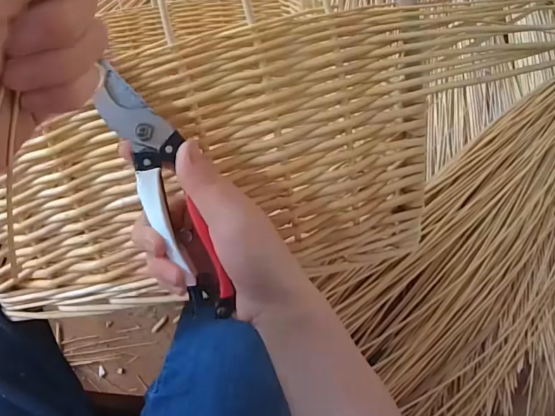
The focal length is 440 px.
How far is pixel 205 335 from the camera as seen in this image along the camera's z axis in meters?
0.432

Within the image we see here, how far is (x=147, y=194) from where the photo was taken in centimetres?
26.9

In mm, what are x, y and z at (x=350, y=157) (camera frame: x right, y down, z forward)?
(58, -37, 338)

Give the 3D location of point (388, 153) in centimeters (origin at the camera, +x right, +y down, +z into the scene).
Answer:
(9.3, -4.2, 34.6)

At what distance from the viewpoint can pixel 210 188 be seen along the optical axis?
10.16 inches

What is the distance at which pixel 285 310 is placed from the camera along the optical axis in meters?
0.281

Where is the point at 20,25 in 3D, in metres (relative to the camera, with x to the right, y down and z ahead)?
(-0.081, -0.061, 0.115)

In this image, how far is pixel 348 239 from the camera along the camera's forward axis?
37.7cm

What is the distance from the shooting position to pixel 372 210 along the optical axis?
37.1 centimetres

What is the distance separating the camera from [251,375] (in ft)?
1.354

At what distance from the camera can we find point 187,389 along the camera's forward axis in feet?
1.365

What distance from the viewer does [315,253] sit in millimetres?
372
